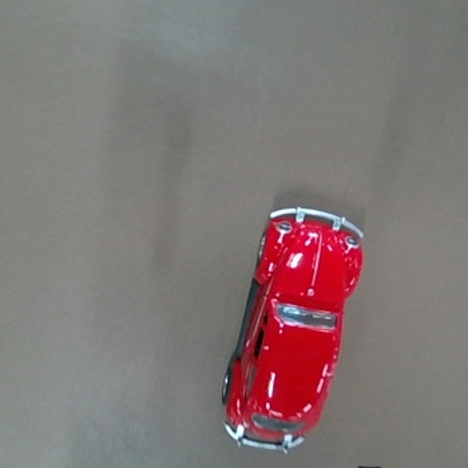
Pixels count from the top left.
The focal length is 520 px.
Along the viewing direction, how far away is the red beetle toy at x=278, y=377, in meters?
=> Approximately 0.223 meters.
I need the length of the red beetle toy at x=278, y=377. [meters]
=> Around 0.118 meters, longest side.
